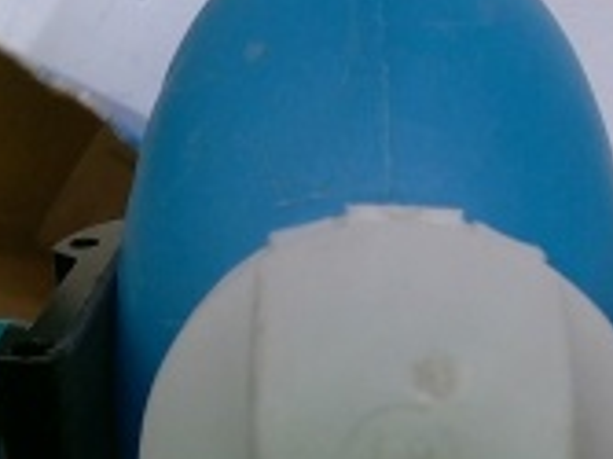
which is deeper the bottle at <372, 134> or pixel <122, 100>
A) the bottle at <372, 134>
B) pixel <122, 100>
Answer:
B)
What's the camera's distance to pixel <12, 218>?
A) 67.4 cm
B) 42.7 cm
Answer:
B)
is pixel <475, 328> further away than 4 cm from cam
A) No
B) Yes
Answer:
B)
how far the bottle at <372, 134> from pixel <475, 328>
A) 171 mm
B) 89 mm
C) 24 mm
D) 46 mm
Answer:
C)
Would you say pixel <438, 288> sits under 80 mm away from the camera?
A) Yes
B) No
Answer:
A)
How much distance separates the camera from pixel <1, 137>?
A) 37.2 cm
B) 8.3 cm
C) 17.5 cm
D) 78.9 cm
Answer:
A)
